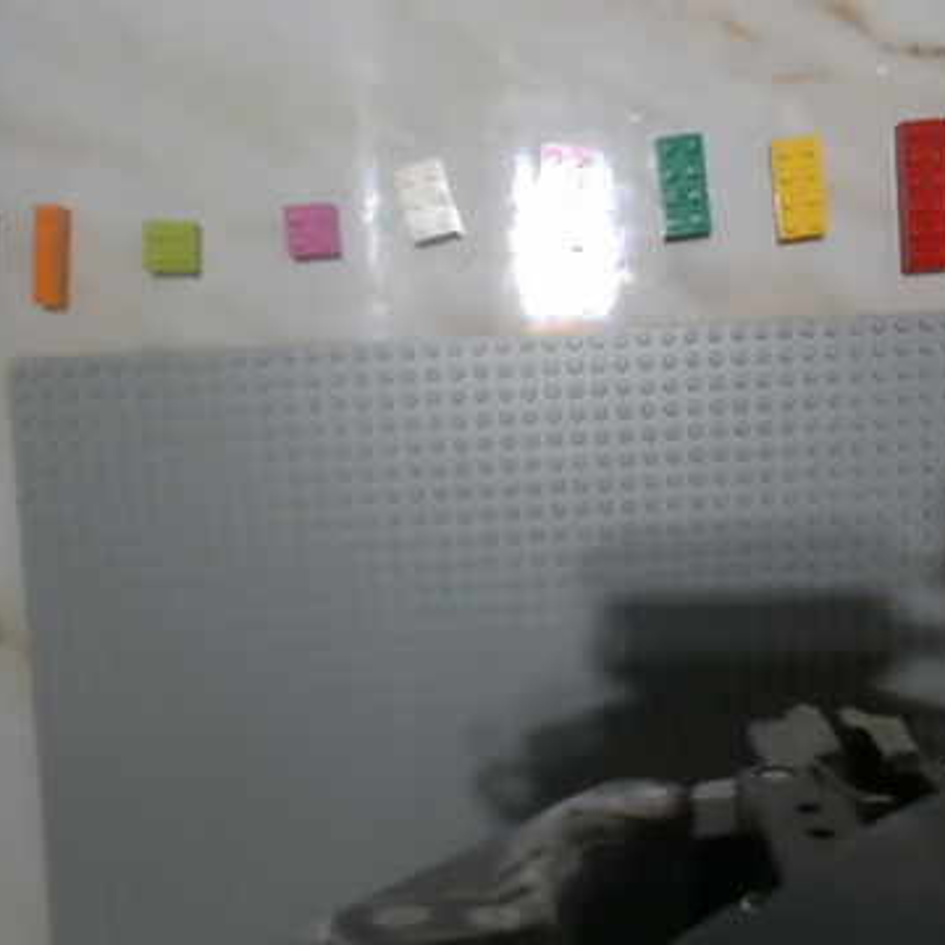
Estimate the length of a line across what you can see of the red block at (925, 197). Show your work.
Real size ≈ 4.9 cm
Endpoints: (921, 122), (929, 271)
Size in pixels = sqrt((929 - 921)^2 + (271 - 122)^2) = 149 px
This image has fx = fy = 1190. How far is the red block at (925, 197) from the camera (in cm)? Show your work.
Distance from the camera = focal length * real size / size in pixels = 1190 * 4.9 / 149 = 39.1 cm
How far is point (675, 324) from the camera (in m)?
0.40
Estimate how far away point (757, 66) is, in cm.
39.9
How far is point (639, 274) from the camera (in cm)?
40.1
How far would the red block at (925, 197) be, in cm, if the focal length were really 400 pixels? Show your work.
Distance from the camera = focal length * real size / size in pixels = 400 * 4.9 / 149 = 13.2 cm
